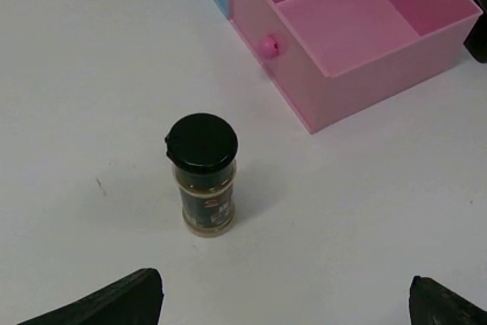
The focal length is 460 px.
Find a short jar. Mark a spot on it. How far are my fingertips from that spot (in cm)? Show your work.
Where the fingertips would meet: at (282, 282), depth ≈ 14.9 cm
Short jar: at (203, 180), depth ≈ 27.0 cm
Ahead = object depth - fingertip depth = 27.0 - 14.9 = 12.1 cm
Right of the fingertips ≈ -5.1 cm
Down from the fingertips ≈ -4.6 cm
Distance = √(ahead² + right² + down²) = √(12.1² + (-5.1)² + (-4.6)²) = 13.9 cm
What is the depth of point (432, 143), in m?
0.41
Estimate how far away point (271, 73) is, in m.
0.41
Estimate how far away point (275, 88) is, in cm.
41.4
